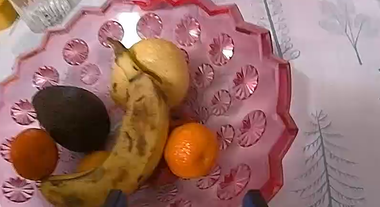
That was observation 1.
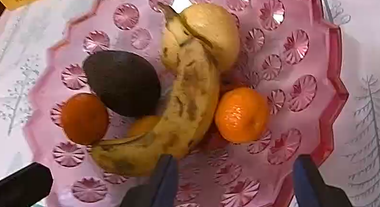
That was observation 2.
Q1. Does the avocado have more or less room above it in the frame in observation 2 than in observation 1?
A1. less

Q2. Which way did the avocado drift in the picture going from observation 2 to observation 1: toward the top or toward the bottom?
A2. toward the bottom

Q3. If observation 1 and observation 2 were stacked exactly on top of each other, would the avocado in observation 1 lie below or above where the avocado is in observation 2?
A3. below

